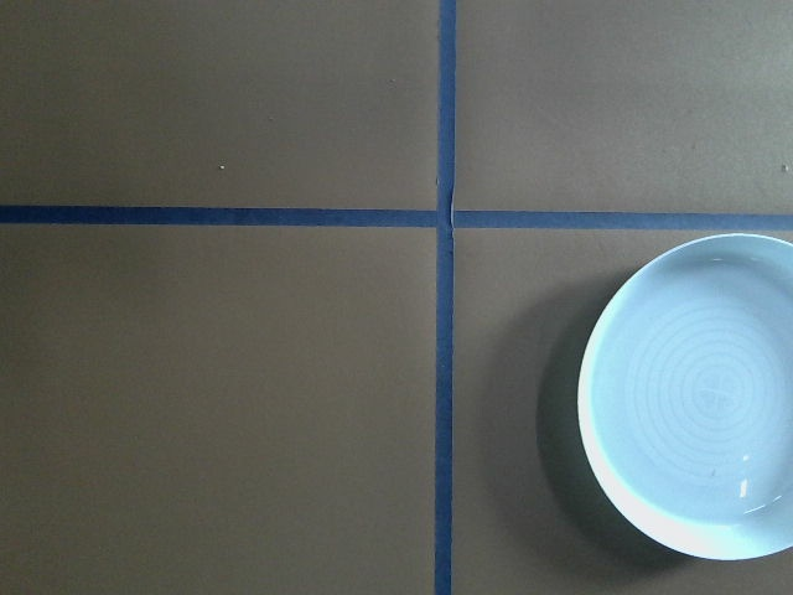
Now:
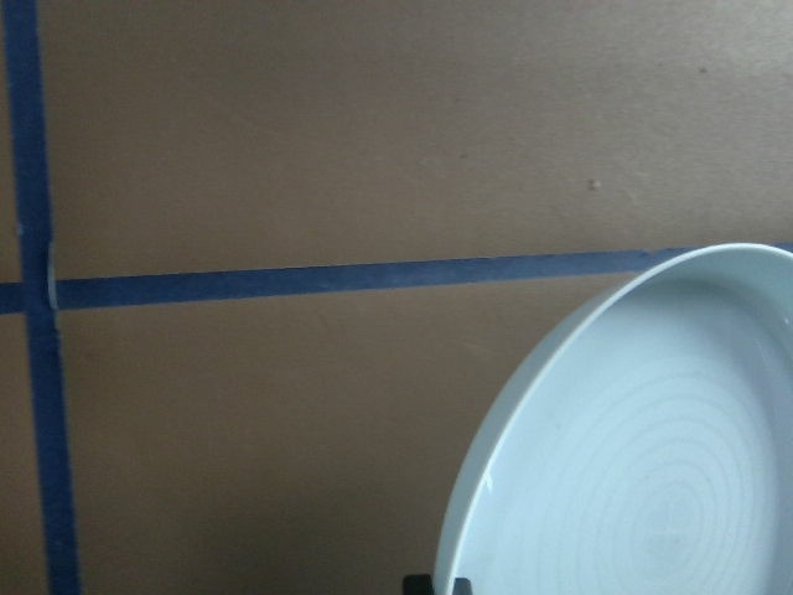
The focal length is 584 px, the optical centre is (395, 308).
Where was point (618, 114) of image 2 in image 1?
out of view
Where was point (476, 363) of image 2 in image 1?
out of view
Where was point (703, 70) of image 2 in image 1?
out of view
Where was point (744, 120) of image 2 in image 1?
out of view
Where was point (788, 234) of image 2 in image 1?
out of view
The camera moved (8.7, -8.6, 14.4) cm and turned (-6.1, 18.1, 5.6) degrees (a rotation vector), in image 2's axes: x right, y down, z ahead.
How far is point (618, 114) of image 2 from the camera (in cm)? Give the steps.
Same point in image 1: out of view, so can't triangulate
Depth ≈ 28.8 cm
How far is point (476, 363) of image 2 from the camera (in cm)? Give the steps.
Same point in image 1: out of view, so can't triangulate
Depth ≈ 26.8 cm
